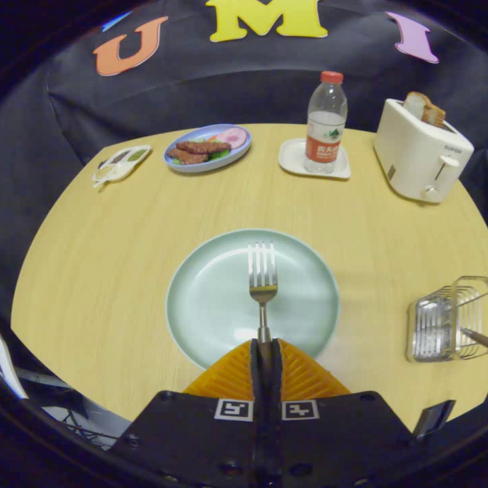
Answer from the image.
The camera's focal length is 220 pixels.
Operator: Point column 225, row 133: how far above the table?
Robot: Roughly 0.025 meters
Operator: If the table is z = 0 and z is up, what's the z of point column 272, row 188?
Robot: Roughly 0.000 meters
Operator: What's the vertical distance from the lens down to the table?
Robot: Roughly 0.261 meters
